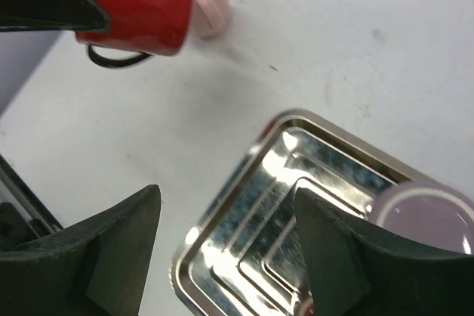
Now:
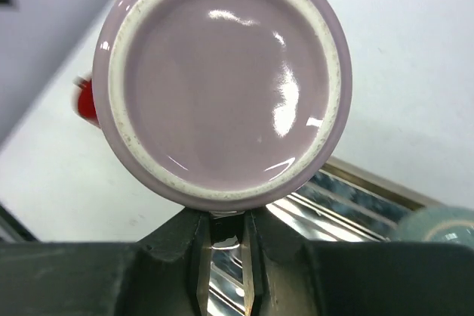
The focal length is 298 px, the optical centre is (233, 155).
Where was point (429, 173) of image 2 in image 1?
out of view
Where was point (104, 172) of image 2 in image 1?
[120, 144]
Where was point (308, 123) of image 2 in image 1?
out of view
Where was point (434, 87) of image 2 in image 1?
out of view
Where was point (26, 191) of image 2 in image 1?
[35, 155]
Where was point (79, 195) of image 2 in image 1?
[92, 167]
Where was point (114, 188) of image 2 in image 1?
[131, 164]
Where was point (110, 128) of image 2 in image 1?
moved
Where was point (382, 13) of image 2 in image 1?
out of view
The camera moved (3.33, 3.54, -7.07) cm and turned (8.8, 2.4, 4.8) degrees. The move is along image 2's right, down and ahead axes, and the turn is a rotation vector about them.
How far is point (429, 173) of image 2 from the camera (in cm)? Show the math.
In image 1: out of view, so can't triangulate
Estimated depth ≈ 34.0 cm
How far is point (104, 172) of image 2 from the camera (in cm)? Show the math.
In image 1: (120, 144)
Lens distortion: small
Corrected for the turn = (120, 144) rotated by (-8.8, -2.4, -4.8) degrees = (106, 200)
Disparity in y = 200 − 172 = 28 px
Pixels from centre = 200 − 155 = 45 px
Depth = (focal length × move down − pixels from centre × move ahead) ÷ disparity = (298 × 3.54 − 45 × (-7.07)) ÷ 28 = (1054.92 − (-318.15)) ÷ 28 = 1373.07 ÷ 28 = 49.0 cm
